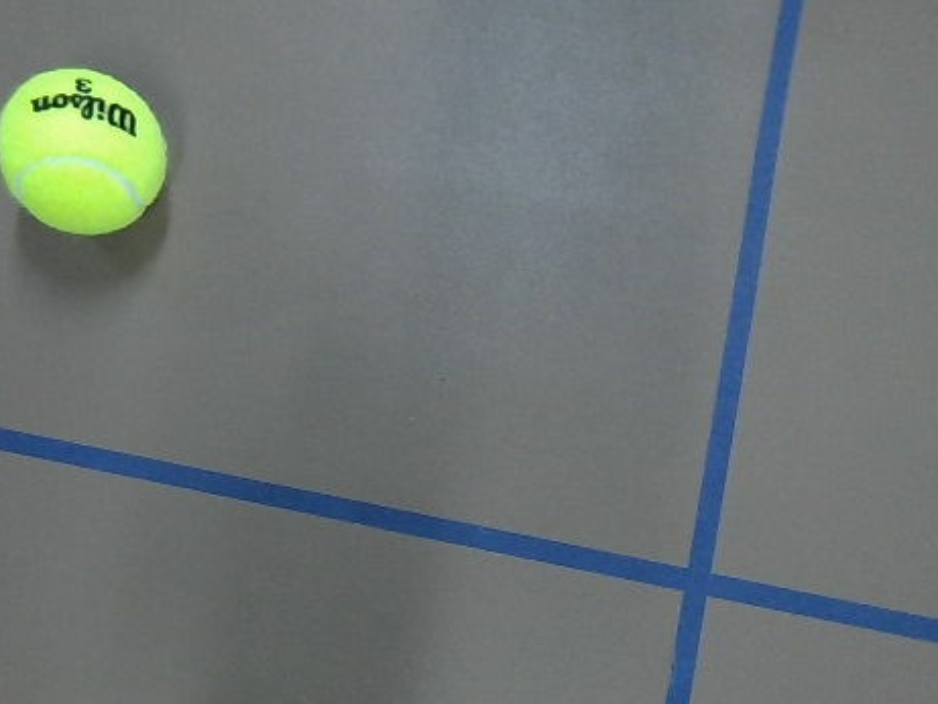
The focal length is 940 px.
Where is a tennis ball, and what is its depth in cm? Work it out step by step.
Location: (78, 139)
Edge pixels: (24, 206), (137, 93)
Size in the image = sqrt((137 - 24)^2 + (206 - 93)^2) = 160 px
Real size ≈ 6.6 cm
Depth = focal length * real size / size in the image = 940 * 6.6 / 160 = 38.8 cm
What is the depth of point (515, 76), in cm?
43.8
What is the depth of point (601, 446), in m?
0.414
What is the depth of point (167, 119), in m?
0.441
